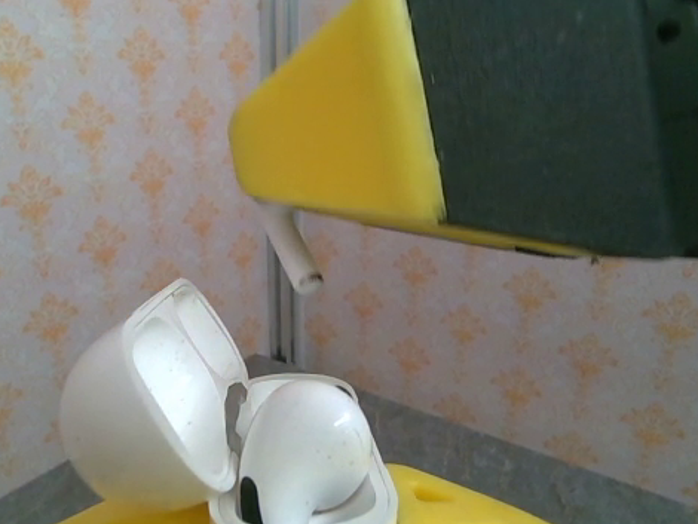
i need the depth for the point at column 400, row 523
Options: 135 millimeters | 68 millimeters | 268 millimeters
68 millimeters
At what distance from the camera does the point at column 186, row 153 appear?
Options: 1368 millimeters | 670 millimeters
670 millimeters
Estimate the camera's range to the point at column 661, row 30.
Options: 88 millimeters | 33 millimeters | 143 millimeters | 54 millimeters
88 millimeters
Is the separation between the stem @ column 293, row 253 and the camera under 60 millimeters?
Options: Yes | No
No
How far does the point at column 373, row 319 lie from the point of view of this shot?
Options: 452 millimeters | 1402 millimeters | 796 millimeters
796 millimeters
Is the point at column 474, row 202 more than 40 millimeters from where the picture was taken?
Options: No | Yes
Yes
Estimate how far from the lens the point at column 508, row 12 is.
Options: 45 millimeters | 146 millimeters | 25 millimeters | 81 millimeters
81 millimeters
